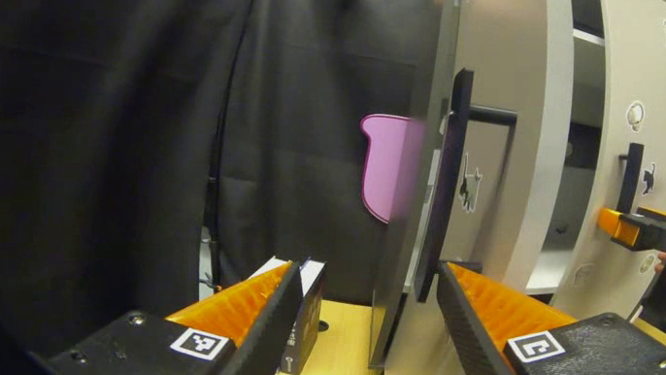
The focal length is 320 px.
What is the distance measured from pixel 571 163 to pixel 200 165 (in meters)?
0.849

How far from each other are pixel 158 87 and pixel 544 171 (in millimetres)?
583

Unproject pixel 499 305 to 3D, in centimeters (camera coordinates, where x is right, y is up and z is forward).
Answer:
(6.2, -5.6, 10.2)

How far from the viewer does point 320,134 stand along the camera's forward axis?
69.9cm

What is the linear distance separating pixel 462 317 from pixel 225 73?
2.074ft

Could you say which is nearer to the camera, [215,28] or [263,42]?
[215,28]

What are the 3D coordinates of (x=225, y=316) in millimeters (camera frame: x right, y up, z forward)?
(-41, -57, 104)

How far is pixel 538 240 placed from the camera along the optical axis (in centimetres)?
11.9

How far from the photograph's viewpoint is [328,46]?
64.5 centimetres

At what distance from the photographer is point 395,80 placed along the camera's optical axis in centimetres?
64.8

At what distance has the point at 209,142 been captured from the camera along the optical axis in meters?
0.603

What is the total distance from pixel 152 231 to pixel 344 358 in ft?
1.685

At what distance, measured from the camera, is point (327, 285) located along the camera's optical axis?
2.643ft

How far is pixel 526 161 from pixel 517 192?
1.7 cm

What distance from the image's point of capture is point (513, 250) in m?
0.123

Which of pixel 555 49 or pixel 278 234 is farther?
pixel 278 234

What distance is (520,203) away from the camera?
0.408 ft

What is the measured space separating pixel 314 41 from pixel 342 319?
808mm

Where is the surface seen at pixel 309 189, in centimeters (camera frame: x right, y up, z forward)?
(-5.6, -0.8, 73.5)

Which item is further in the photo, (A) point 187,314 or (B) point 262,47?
(B) point 262,47

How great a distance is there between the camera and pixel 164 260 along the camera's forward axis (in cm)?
61.1

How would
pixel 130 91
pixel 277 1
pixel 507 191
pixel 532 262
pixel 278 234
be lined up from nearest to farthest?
pixel 532 262, pixel 507 191, pixel 130 91, pixel 277 1, pixel 278 234

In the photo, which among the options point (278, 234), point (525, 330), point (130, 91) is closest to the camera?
point (525, 330)
